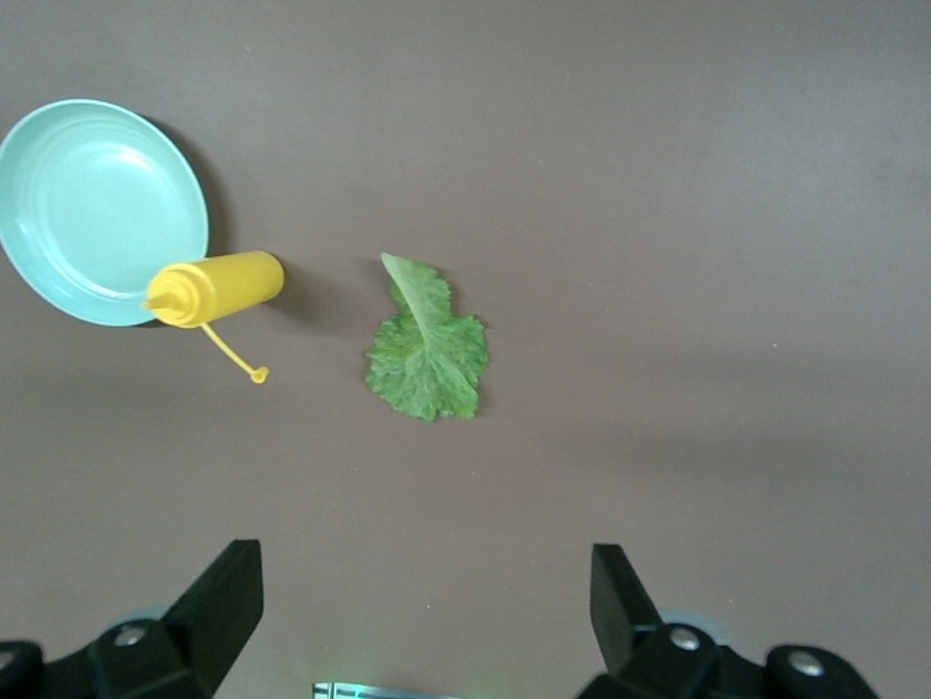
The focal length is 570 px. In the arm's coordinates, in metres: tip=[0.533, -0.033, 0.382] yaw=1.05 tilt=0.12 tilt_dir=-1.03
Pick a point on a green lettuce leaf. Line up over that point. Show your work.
Green lettuce leaf: pixel (426, 353)
Going straight down, the gripper lands at: (477, 327)
Gap right in the picture ≈ -0.046 m
Gap up in the picture ≈ -0.022 m
Picture right, in the arm's axes = (cos(yaw), sin(yaw)) = (cos(1.05), sin(1.05)) = (0.498, 0.867)
Picture up, in the arm's axes = (-sin(yaw), cos(yaw)) = (-0.867, 0.498)
Move = gap right × picture right + gap up × picture up = -0.046 × (0.498, 0.867) + (-0.022) × (-0.867, 0.498) = (-0.004, -0.051) m
Target = tip + move = (0.533, -0.033) + (-0.004, -0.051) = (0.529, -0.084) m
Distance to move = √((-0.004)² + (-0.051)²) = 0.051 m
Lined up before the move (within 0.02 m)? 0.051 ≥ 0.02, so no
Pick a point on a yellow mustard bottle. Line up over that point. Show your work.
Yellow mustard bottle: pixel (218, 287)
Going straight down, the gripper lands at: (477, 327)
Gap right in the picture ≈ -0.185 m
Gap up in the picture ≈ 0.052 m
Picture right, in the arm's axes = (cos(yaw), sin(yaw)) = (cos(1.05), sin(1.05)) = (0.498, 0.867)
Picture up, in the arm's axes = (-sin(yaw), cos(yaw)) = (-0.867, 0.498)
Move = gap right × picture right + gap up × picture up = -0.185 × (0.498, 0.867) + 0.052 × (-0.867, 0.498) = (-0.137, -0.134) m
Target = tip + move = (0.533, -0.033) + (-0.137, -0.134) = (0.396, -0.167) m
Distance to move = √((-0.137)² + (-0.134)²) = 0.192 m
Lined up before the move (within 0.02 m)? 0.192 ≥ 0.02, so no
